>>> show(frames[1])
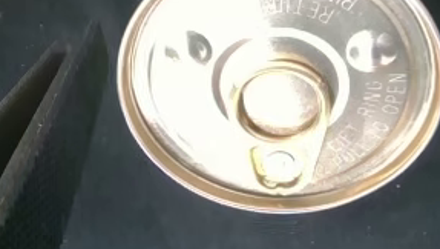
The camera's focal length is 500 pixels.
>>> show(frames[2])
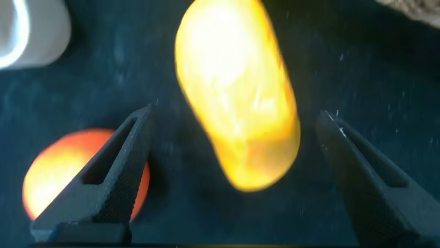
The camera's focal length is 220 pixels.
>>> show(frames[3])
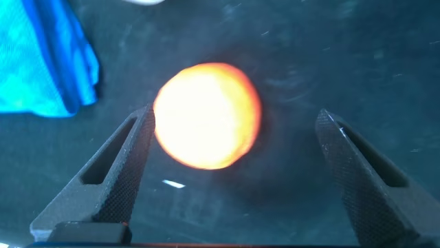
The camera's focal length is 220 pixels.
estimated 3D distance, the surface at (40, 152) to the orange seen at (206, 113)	21.0 cm
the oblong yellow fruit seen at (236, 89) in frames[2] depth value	10.9 cm
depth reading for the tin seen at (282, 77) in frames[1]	9.2 cm
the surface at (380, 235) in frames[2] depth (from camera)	7.6 cm
